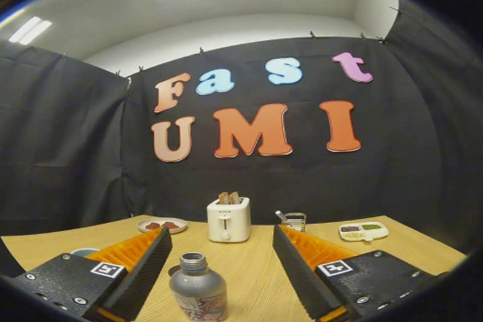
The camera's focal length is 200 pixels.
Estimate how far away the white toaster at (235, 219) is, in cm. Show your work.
Physical size: about 13.8 cm
Edges: (208, 222), (250, 218)
Size in the image = sqrt((250 - 208)^2 + (222 - 218)^2) = 42 px
Depth = focal length * physical size / size in the image = 200 * 13.8 / 42 = 65.7 cm
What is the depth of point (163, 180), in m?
1.12
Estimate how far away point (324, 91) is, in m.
0.81
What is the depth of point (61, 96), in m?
0.83
